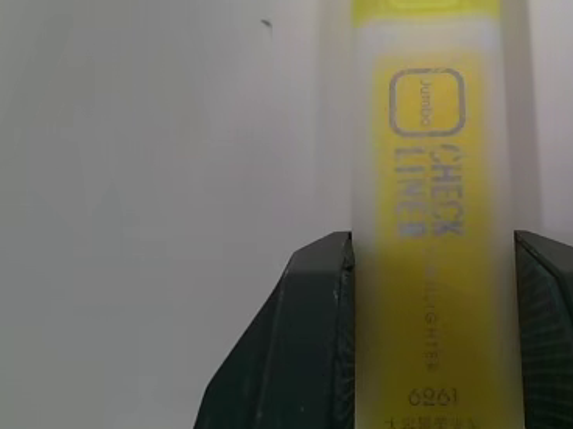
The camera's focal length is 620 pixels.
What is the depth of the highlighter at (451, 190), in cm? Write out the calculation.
Real size ≈ 2.3 cm
Opposite edges: (351, 194), (509, 189)
Apparent size = √((509 − 351)² + (194 − 189)²) = 158 px
Depth = focal length × real size ÷ apparent size = 620 × 2.3 ÷ 158 = 9.0 cm
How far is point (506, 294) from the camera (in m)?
0.09
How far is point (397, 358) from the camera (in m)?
0.09
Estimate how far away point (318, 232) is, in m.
0.11
